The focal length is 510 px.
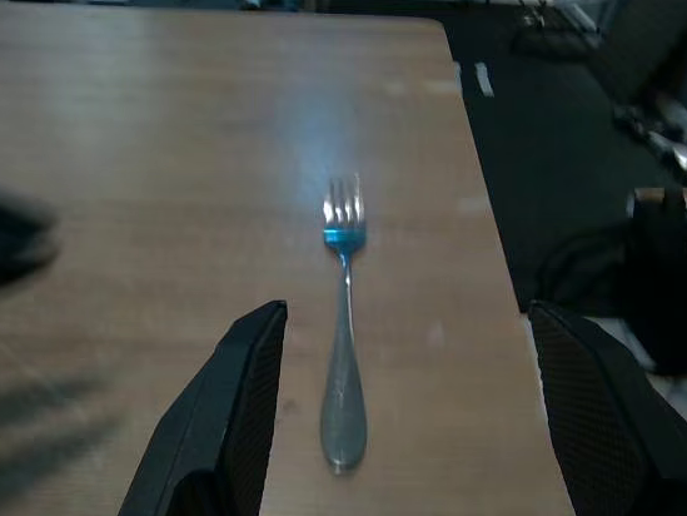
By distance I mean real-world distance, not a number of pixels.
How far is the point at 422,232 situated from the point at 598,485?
0.21 m

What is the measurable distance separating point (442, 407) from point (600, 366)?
116mm

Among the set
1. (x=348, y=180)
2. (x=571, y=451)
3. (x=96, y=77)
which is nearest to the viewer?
(x=571, y=451)

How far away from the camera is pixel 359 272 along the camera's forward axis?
24.9cm

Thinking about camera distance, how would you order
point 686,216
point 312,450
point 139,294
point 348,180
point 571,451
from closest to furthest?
point 571,451, point 312,450, point 139,294, point 348,180, point 686,216

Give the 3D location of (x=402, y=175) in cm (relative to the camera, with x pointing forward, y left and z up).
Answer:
(32.2, -3.8, 5.3)

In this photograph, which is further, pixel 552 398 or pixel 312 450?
pixel 312 450

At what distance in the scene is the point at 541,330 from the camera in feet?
0.33

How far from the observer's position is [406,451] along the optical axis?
0.17m

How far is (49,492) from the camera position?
0.548 feet

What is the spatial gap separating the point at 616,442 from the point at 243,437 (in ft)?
0.18

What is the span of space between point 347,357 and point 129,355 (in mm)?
89

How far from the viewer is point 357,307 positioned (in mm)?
230

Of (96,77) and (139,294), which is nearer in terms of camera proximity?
(139,294)

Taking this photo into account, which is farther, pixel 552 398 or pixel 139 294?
pixel 139 294

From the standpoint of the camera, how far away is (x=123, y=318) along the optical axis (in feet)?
0.73

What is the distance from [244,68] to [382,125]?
0.17 m

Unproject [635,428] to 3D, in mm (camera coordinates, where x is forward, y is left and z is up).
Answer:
(68, -40, -24)

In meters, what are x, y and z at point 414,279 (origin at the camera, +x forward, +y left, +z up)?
(0.245, -0.035, -0.011)

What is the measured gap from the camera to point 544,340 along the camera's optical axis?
100mm

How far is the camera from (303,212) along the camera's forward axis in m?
0.29

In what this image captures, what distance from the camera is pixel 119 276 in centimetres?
24.7

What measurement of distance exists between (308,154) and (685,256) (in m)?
0.95
